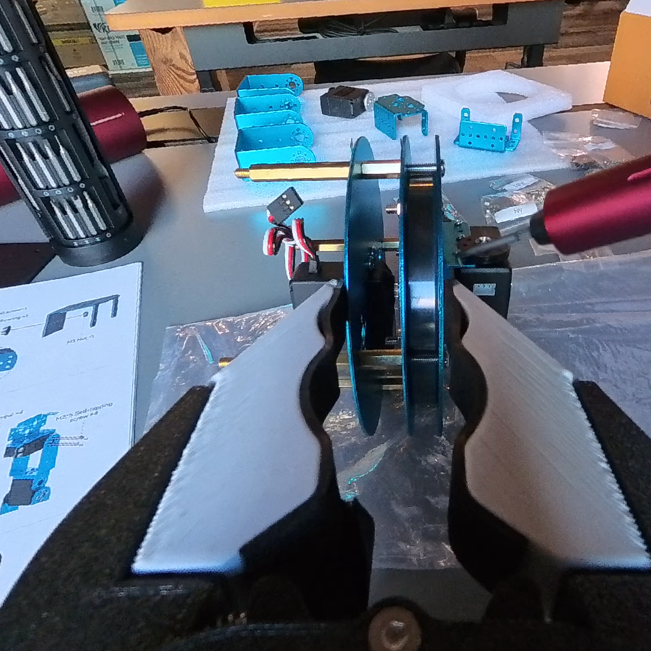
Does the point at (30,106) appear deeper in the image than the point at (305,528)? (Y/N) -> Y
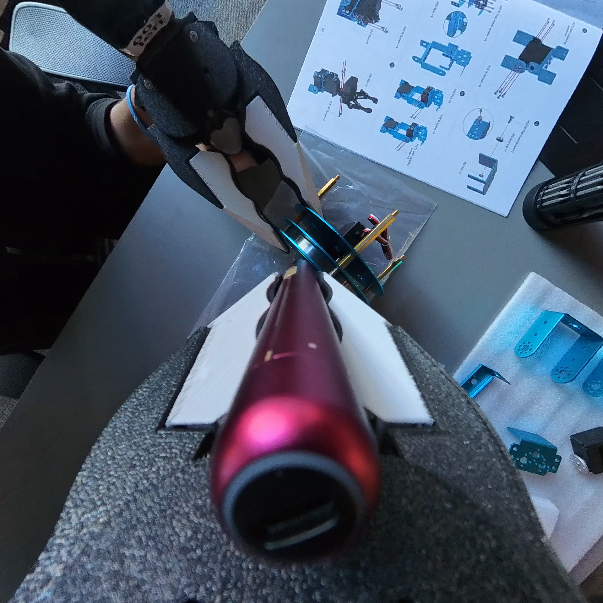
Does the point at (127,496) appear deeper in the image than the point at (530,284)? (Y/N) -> N
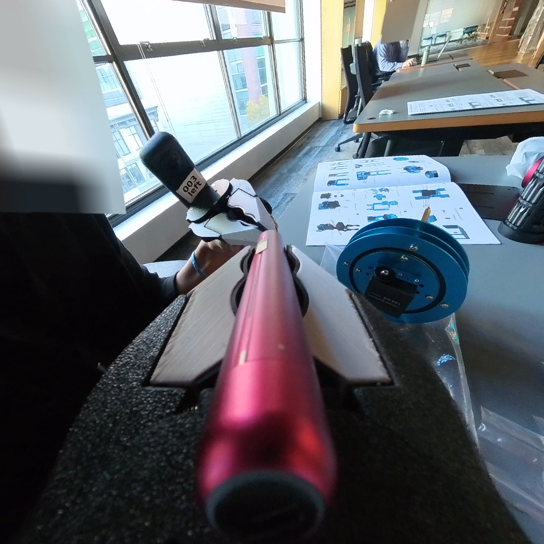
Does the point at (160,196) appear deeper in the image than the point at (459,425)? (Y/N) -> Y
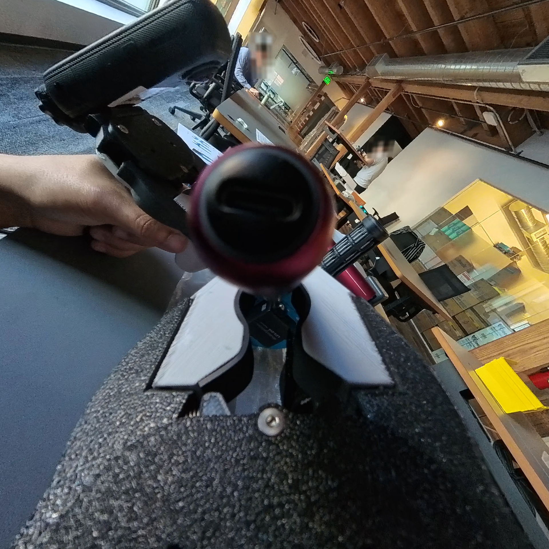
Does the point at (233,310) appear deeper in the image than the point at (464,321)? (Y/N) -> N
